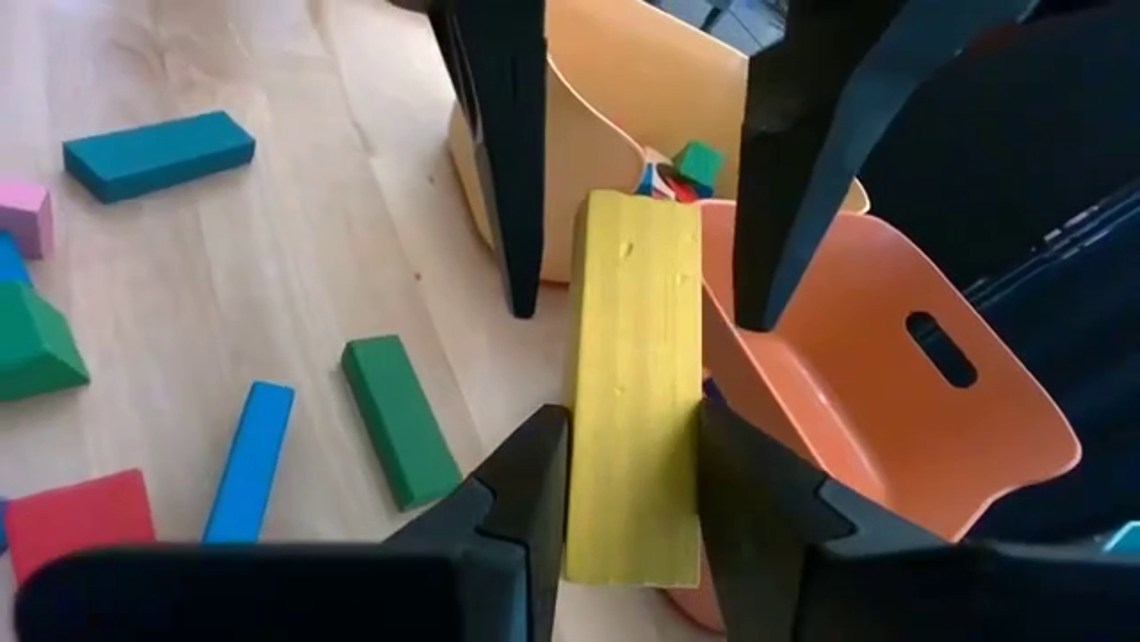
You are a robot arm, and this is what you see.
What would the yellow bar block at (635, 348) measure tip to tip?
0.071 metres.
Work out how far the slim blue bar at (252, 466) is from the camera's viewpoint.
0.187 metres.
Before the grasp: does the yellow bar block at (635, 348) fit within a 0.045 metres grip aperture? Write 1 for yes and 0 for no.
1
